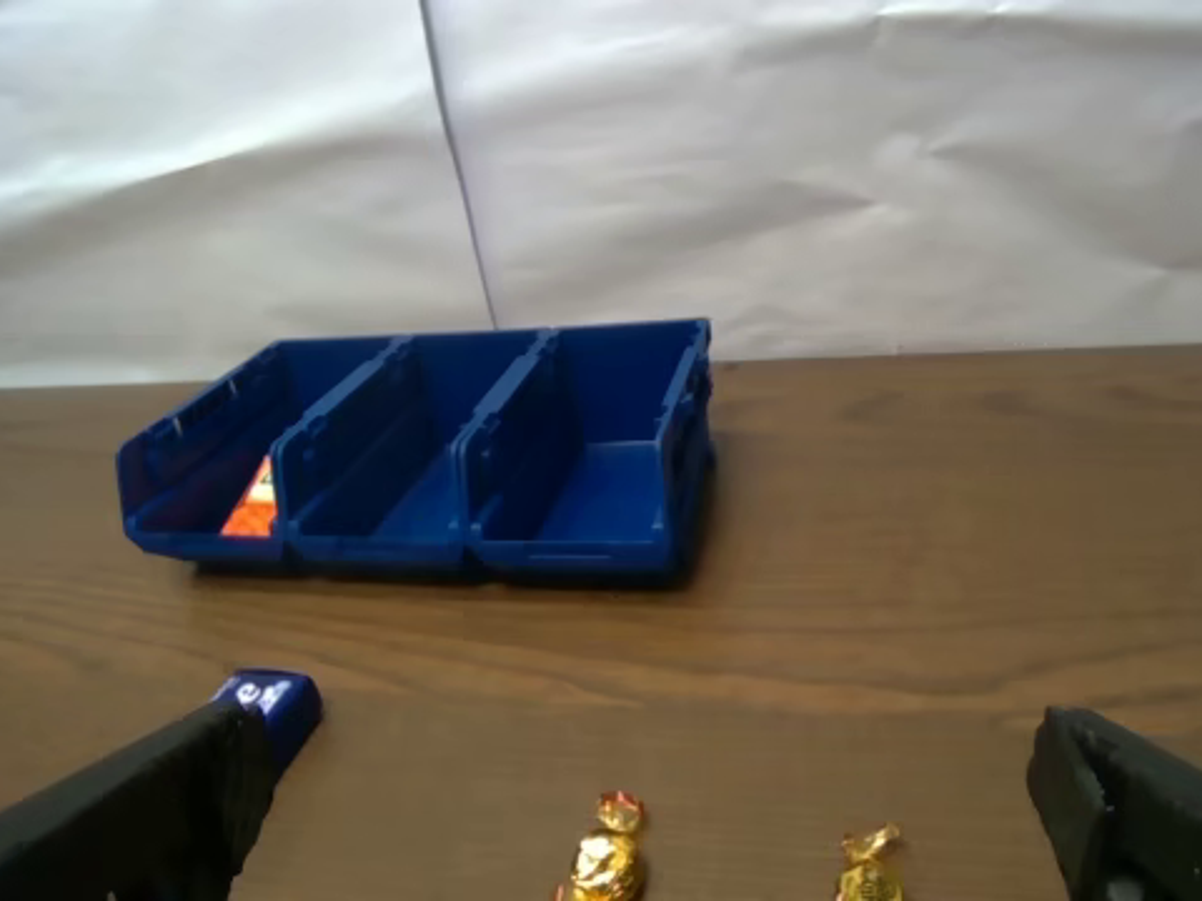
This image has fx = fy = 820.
Input: longest dimension the blue tray
[A] 31.0 cm
[B] 14.9 cm
[C] 7.2 cm
Output: [A]
Input: Find the distance between the blue tray at 499,451 and the white sheet at 159,186.
[A] 44.0 cm
[B] 70.3 cm
[C] 27.5 cm
Output: [A]
Input: How far is the white sheet at 159,186 from where the picture was taken?
[A] 125.8 cm
[B] 63.4 cm
Output: [B]
